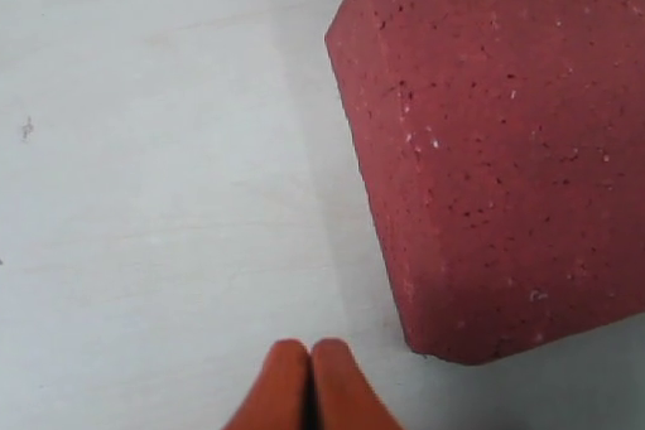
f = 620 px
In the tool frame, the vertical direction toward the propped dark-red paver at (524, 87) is up.
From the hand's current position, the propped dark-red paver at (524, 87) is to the right.
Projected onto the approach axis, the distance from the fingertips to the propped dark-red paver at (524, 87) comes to 0.083 m.
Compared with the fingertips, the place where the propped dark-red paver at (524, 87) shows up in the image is higher.
